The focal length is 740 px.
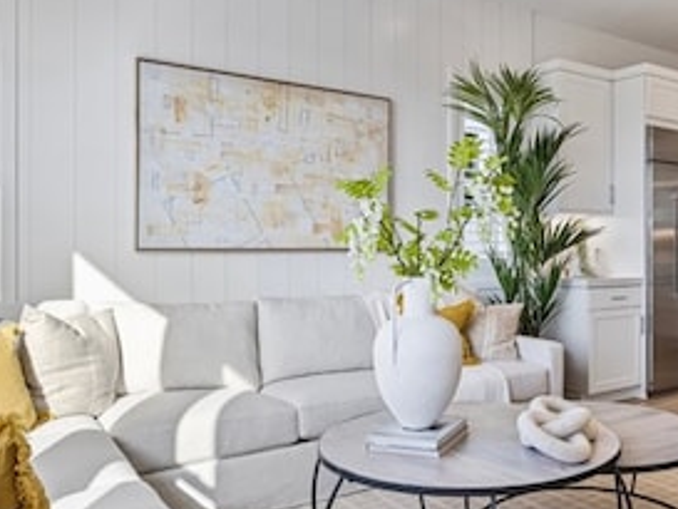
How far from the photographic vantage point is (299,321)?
3688 mm

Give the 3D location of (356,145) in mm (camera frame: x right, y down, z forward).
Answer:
(120, -621, 4349)

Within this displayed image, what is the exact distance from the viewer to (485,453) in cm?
205

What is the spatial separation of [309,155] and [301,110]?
0.24 m

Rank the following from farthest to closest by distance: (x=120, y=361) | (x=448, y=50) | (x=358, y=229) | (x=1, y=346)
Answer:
1. (x=448, y=50)
2. (x=120, y=361)
3. (x=1, y=346)
4. (x=358, y=229)

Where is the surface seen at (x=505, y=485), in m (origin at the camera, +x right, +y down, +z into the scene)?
(0.41, 0.58, 1.78)

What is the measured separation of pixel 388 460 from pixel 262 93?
2.58 metres

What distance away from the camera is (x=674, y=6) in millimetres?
4812

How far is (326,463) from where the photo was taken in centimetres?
206

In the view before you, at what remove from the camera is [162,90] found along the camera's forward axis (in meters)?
3.92

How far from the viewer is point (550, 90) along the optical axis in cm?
475

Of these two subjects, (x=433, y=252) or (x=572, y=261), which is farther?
(x=572, y=261)

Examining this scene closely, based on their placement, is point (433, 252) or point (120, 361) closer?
point (433, 252)

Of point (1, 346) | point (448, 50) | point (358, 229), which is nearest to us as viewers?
point (358, 229)

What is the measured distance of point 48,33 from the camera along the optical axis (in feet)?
12.2

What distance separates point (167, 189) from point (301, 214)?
0.70 meters

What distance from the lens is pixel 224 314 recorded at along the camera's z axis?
3.64m

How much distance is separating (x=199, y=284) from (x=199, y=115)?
85cm

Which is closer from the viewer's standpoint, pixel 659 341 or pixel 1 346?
pixel 1 346

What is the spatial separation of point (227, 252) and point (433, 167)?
1391mm

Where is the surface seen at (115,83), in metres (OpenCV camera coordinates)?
(-1.01, -0.80, 3.85)

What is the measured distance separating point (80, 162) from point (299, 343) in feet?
4.24

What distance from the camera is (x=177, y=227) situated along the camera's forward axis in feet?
12.9
